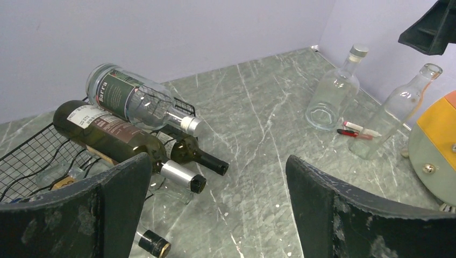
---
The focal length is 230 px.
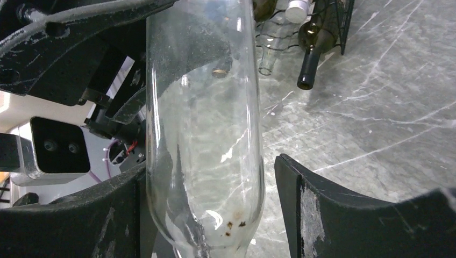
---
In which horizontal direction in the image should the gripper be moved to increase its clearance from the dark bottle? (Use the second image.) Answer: left
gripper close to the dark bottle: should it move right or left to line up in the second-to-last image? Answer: left
